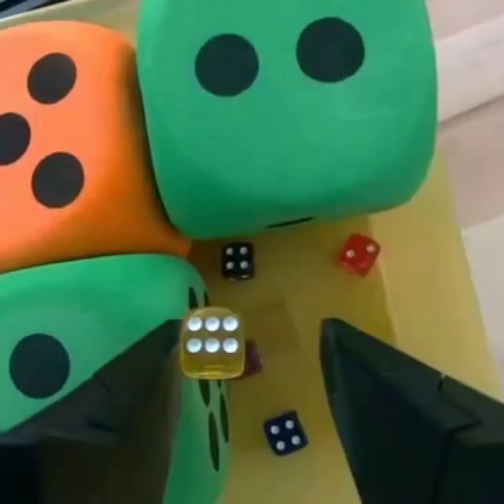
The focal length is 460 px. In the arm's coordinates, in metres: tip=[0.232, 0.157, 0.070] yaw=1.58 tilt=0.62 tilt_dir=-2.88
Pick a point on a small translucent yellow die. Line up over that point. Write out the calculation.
Small translucent yellow die: at (216, 345)
Spot straight below the gripper: (255, 334)
Error right in the image ≈ -0.007 m
Error up in the image ≈ -0.003 m
Image right, in the arm's axes = (cos(yaw), sin(yaw)) = (cos(1.58), sin(1.58)) = (-0.009, 1.000)
Image up, in the arm's axes = (-sin(yaw), cos(yaw)) = (-1.000, -0.009)
Move = error right × image right + error up × image up = -0.007 × (-0.009, 1.000) + (-0.003) × (-1.000, -0.009) = (0.003, -0.007) m
Goal = tip + move = (0.232, 0.157) + (0.003, -0.007) = (0.235, 0.150) m
Length of the move = √(0.003² + (-0.007)²) = 0.008 m
Already lined up (within 0.02 m)? 0.008 < 0.02, so yes
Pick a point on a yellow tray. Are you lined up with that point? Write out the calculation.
Yellow tray: at (434, 303)
Spot straight below the gripper: (255, 334)
Error right in the image ≈ 0.066 m
Error up in the image ≈ 0.018 m
Image right, in the arm's axes = (cos(yaw), sin(yaw)) = (cos(1.58), sin(1.58)) = (-0.009, 1.000)
Image up, in the arm's axes = (-sin(yaw), cos(yaw)) = (-1.000, -0.009)
Move = error right × image right + error up × image up = 0.066 × (-0.009, 1.000) + 0.018 × (-1.000, -0.009) = (-0.019, 0.066) m
Goal = tip + move = (0.232, 0.157) + (-0.019, 0.066) = (0.213, 0.223) m
Length of the move = √((-0.019)² + 0.066²) = 0.069 m
Lined up (within 0.02 m)? 0.069 ≥ 0.02, so no
